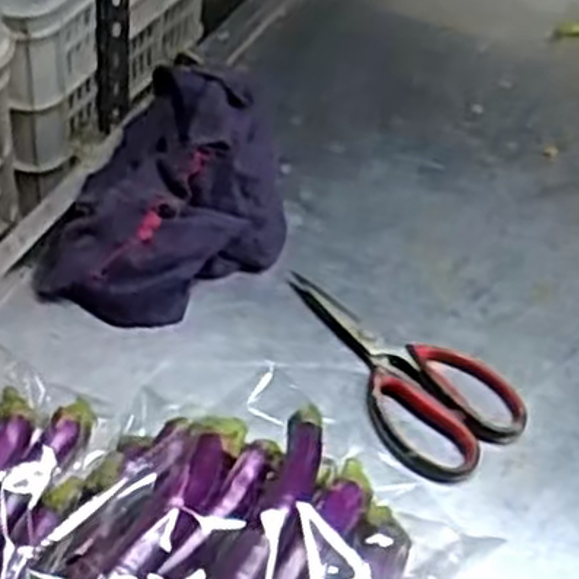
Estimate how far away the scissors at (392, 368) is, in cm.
67.5
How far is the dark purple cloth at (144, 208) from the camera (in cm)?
74.3
